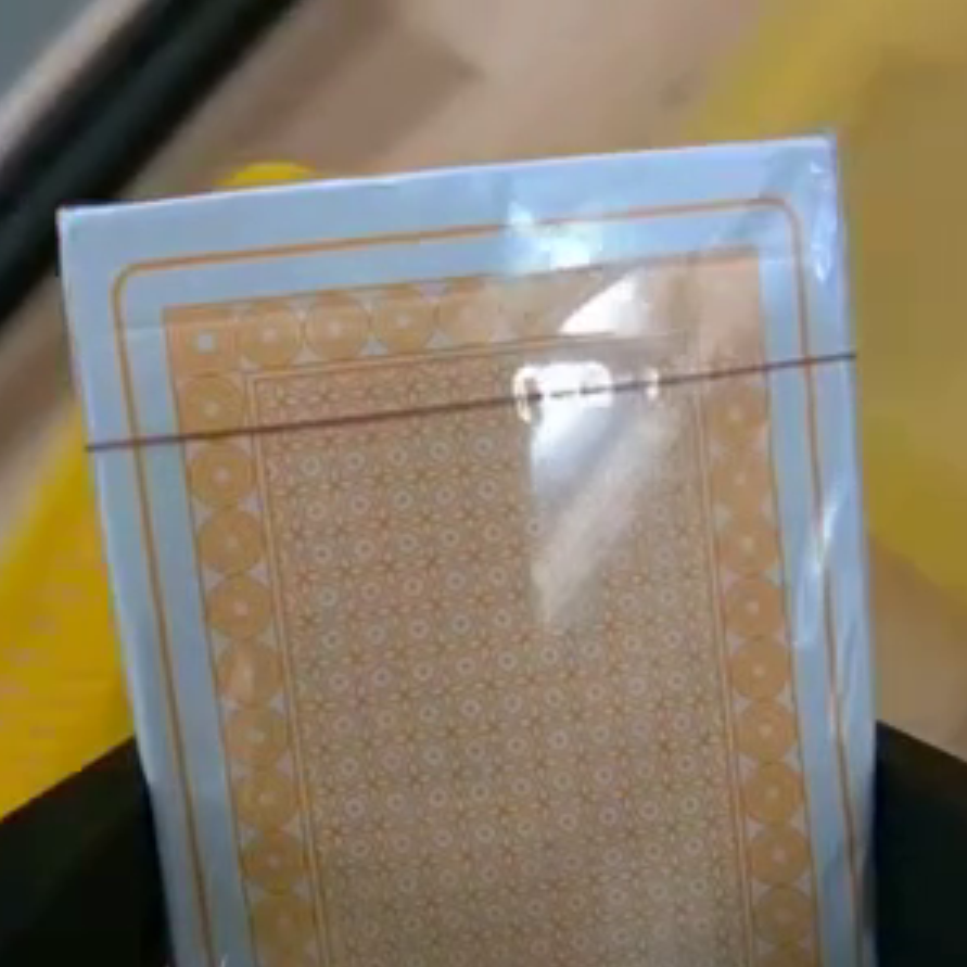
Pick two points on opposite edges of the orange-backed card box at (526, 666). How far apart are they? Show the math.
Physical size ≈ 6.0 cm
Endpoints: (133, 701), (866, 636)
Apparent size = √((866 - 133)² + (701 - 636)²) = 736 px
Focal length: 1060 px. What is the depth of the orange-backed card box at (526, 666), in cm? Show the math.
Depth = focal length · physical size / apparent size = 1060 · 6.0 / 736 = 8.6 cm
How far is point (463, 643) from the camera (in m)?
0.085
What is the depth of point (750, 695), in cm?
8.6
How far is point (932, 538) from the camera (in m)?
0.225
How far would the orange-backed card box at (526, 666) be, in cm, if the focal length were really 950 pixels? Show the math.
Depth = focal length · physical size / apparent size = 950 · 6.0 / 736 = 7.7 cm
